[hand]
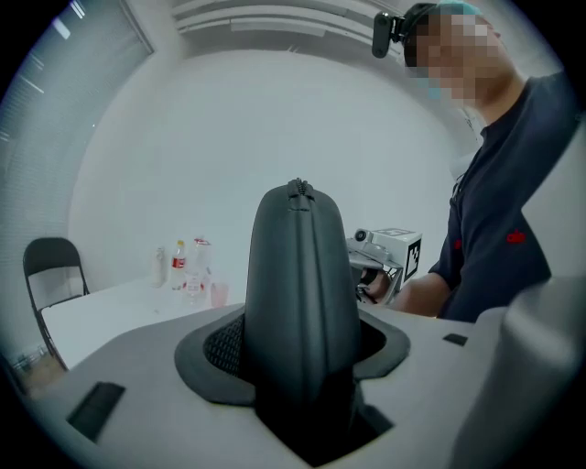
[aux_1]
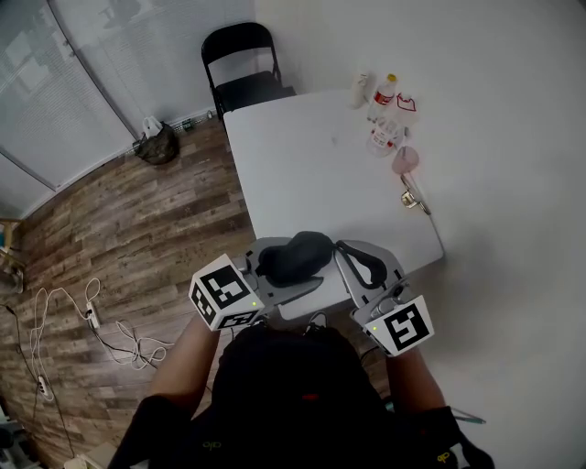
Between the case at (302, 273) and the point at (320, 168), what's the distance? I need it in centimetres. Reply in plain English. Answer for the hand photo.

Estimated: 67.3 centimeters.

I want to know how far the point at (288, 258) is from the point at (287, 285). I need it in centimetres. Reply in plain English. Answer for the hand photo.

Around 1.5 centimeters, point to point.

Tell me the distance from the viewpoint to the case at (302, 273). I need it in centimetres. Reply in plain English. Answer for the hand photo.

Approximately 7.4 centimeters.

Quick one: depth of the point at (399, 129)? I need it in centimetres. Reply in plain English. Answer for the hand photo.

Maybe 70.8 centimeters.

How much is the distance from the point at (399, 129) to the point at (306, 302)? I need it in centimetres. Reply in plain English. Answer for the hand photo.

roughly 126.6 centimeters

